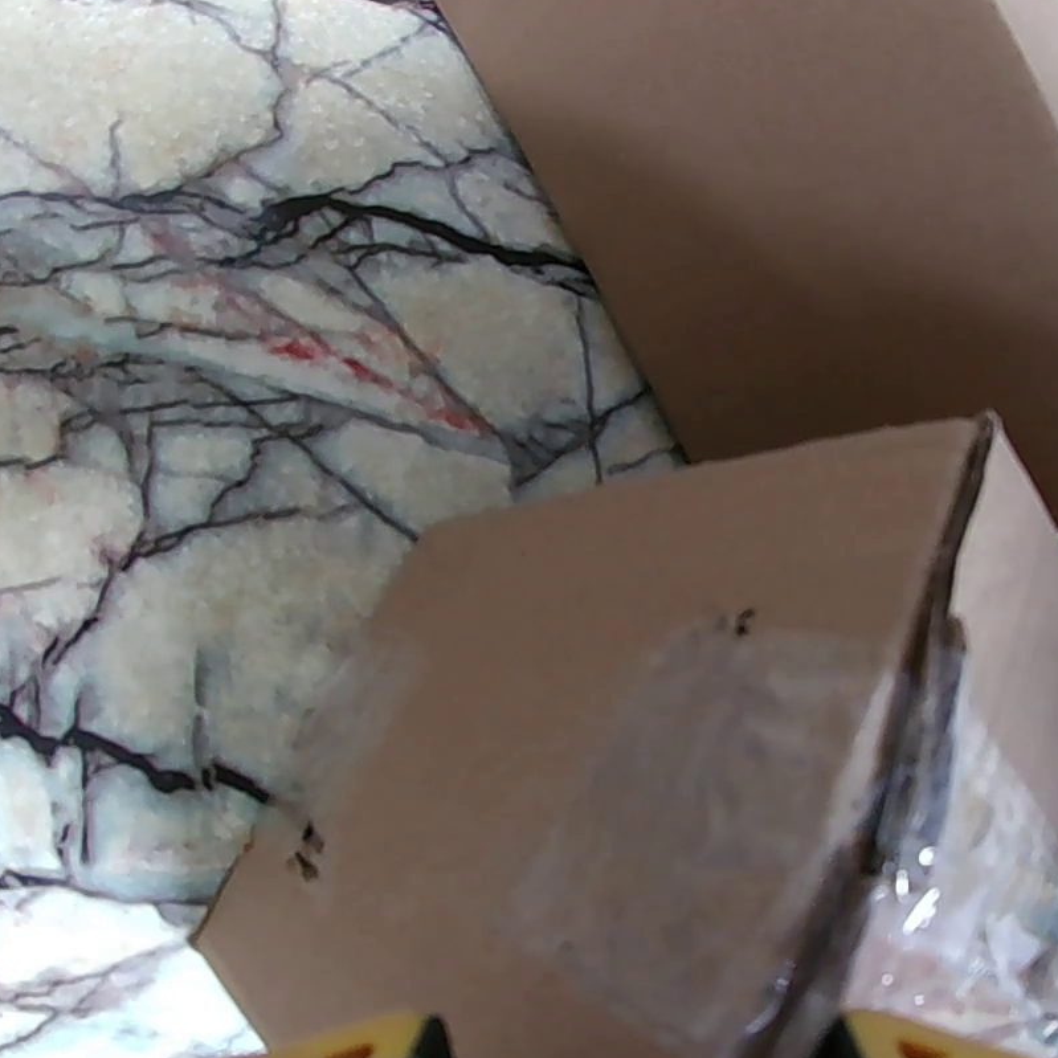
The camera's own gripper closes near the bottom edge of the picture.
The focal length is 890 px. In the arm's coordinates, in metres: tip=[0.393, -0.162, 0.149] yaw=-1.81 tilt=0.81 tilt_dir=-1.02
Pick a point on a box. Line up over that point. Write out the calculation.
Box: pixel (621, 751)
Where the gripper would land: (587, 1020)
Gap right in the image ≈ 0.020 m
Gap up in the image ≈ 0.029 m
Image right, in the arm's axes = (cos(yaw), sin(yaw)) = (cos(-1.81), sin(-1.81)) = (-0.237, -0.972)
Image up, in the arm's axes = (-sin(yaw), cos(yaw)) = (0.972, -0.237)
Move = gap right · image right + gap up · image up = 0.020 · (-0.237, -0.972) + 0.029 · (0.972, -0.237) = (0.023, -0.026) m
Goal = tip + move = (0.393, -0.162) + (0.023, -0.026) = (0.416, -0.188) m
Distance to move = √(0.023² + (-0.026)²) = 0.035 m
Lined up to begin with (within 0.02 m)? 0.035 ≥ 0.02, so no
